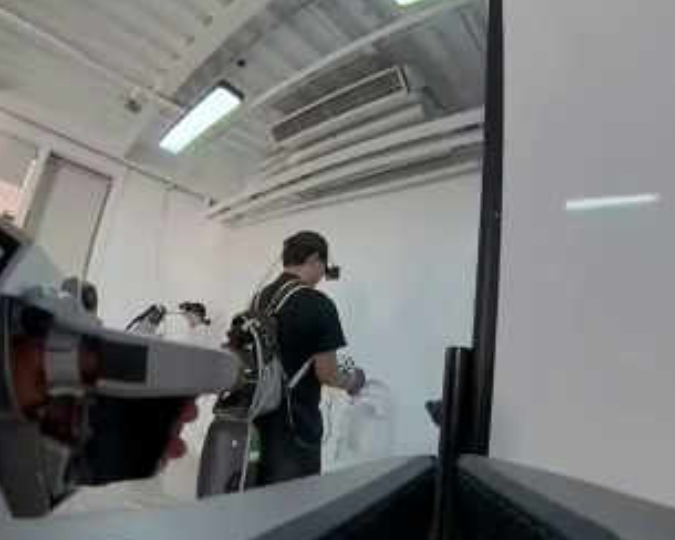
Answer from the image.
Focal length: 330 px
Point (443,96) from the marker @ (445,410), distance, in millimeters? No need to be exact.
Roughly 2338 millimeters
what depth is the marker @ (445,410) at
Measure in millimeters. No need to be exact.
Roughly 242 millimeters
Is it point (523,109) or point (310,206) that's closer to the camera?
Point (523,109)
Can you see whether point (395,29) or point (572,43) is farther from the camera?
Point (395,29)
